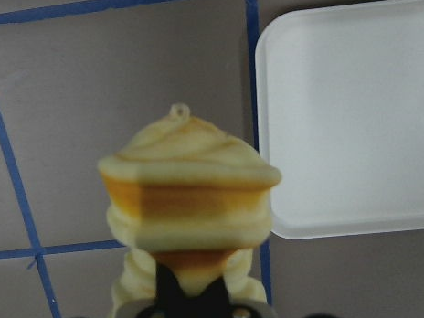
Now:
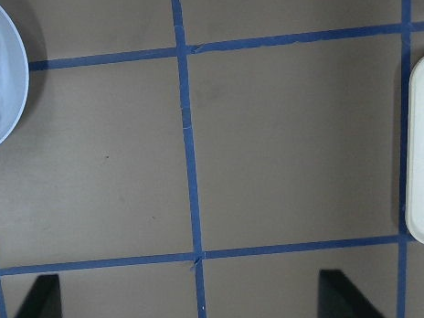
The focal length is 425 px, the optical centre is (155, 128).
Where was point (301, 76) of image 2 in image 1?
[122, 50]
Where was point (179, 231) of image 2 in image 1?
[11, 228]
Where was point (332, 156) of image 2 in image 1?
hidden
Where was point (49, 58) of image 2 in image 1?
out of view
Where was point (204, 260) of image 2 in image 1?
[45, 256]
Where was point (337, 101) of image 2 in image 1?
[171, 80]
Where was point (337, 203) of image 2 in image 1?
hidden
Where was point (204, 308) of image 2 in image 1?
[54, 301]
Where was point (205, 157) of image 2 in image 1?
[24, 149]
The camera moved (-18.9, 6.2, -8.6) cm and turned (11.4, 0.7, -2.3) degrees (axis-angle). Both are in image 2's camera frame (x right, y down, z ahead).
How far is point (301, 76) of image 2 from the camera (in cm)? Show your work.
Same point in image 1: (122, 50)
Lens distortion: small
With the camera's turn undone = (122, 50) rotated by (-11.4, -0.7, 2.3) degrees = (119, 134)
Disparity in x = 119 - 301 = -182 px
Pixels from centre = 119 - 155 = -36 px
Depth = (focal length × move right - pixels from centre × move ahead) / disparity = (425 × (-18.9) - (-36) × (-8.6)) / (-182) = (-8032.5 - 309.6) / (-182) = -8342.1 / (-182) = 45.8 cm
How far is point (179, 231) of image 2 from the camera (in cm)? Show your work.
Same point in image 1: (11, 228)
Lens distortion: small
With the camera's turn undone = (11, 228) rotated by (-11.4, -0.7, 2.3) degrees = (-11, 317)
Disparity in x = -11 - 179 = -190 px
Pixels from centre = -11 - 155 = -166 px
Depth = (focal length × move right - pixels from centre × move ahead) / disparity = (425 × (-18.9) - (-166) × (-8.6)) / (-190) = (-8032.5 - 1427.6) / (-190) = -9460.1 / (-190) = 49.8 cm
